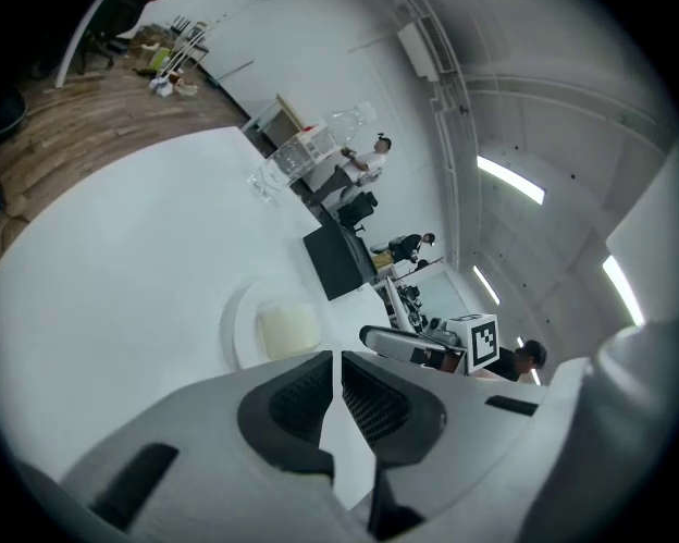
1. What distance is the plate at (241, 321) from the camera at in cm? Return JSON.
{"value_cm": 13.7}
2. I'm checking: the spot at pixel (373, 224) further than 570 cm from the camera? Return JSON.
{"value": false}
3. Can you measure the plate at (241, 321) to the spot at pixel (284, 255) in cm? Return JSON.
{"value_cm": 13.3}
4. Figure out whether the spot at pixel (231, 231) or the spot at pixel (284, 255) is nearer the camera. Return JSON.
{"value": "spot at pixel (231, 231)"}
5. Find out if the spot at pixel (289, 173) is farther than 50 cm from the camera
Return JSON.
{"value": false}
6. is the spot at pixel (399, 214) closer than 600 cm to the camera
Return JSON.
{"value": true}
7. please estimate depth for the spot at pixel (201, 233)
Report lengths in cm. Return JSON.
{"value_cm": 13.3}
